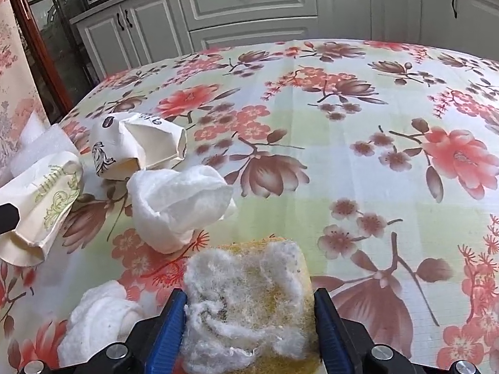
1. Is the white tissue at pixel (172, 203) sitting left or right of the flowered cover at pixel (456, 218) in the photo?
Left.
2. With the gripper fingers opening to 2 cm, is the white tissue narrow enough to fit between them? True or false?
False.
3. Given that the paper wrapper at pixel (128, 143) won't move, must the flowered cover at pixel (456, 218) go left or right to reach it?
Left.
